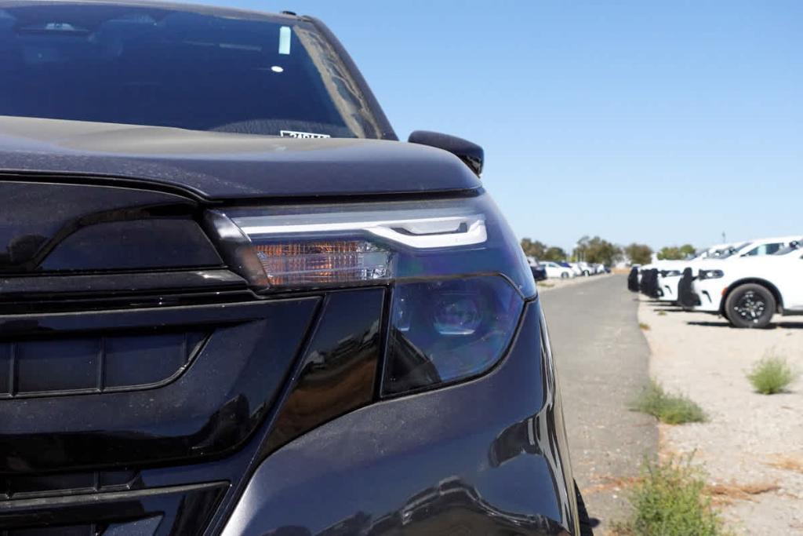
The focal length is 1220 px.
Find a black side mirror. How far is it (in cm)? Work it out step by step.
Pixel: (453, 147)
Opposite edges: (412, 132), (483, 160)
Apparent size = √((483 − 412)² + (160 − 132)²) = 76 px
Physical size ≈ 18.6 cm
Depth = focal length × physical size / apparent size = 1220 × 18.6 / 76 = 298.6 cm
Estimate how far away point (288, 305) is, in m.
2.314
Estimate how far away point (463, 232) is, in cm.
242.0
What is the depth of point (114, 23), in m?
3.333
